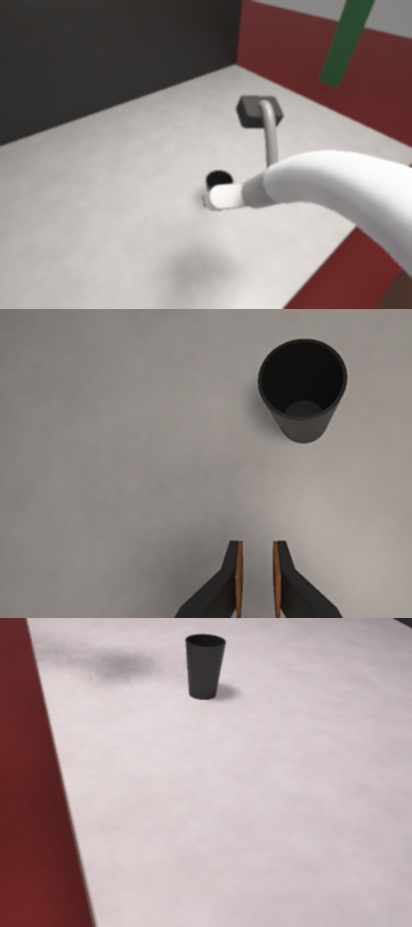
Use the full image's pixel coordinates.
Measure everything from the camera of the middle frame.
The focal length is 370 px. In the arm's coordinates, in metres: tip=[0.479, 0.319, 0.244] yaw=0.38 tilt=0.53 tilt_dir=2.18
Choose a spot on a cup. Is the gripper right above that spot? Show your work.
Cup: pixel (302, 387)
Going straight down, the gripper lands at: (285, 555)
Gap right in the image ≈ 0.024 m
Gap up in the image ≈ 0.162 m
Image right, in the arm's axes = (cos(yaw), sin(yaw)) = (cos(0.38), sin(0.38)) = (0.929, 0.371)
Image up, in the arm's axes = (-sin(yaw), cos(yaw)) = (-0.371, 0.929)
Move = gap right × image right + gap up × image up = 0.024 × (0.929, 0.371) + 0.162 × (-0.371, 0.929) = (-0.038, 0.159) m
New position = tip + move = (0.479, 0.319) + (-0.038, 0.159) = (0.441, 0.478) m
Length of the move = √((-0.038)² + 0.159²) = 0.163 m
Lined up (within 0.02 m)? 0.163 ≥ 0.02, so no
